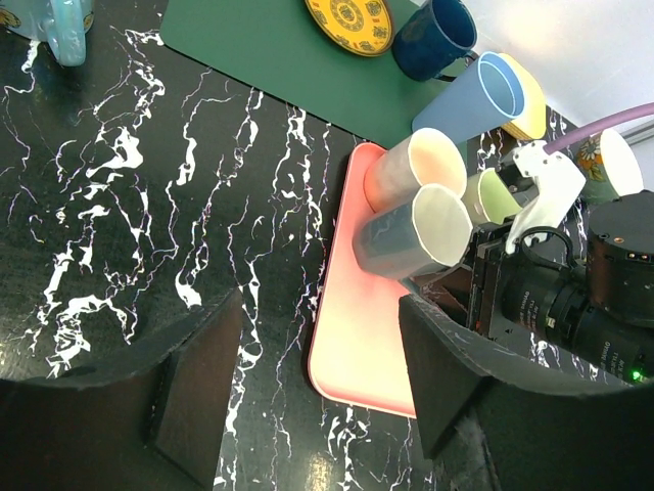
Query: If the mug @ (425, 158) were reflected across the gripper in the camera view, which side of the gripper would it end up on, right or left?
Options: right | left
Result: left
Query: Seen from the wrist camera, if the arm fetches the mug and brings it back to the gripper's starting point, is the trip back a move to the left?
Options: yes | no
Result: yes
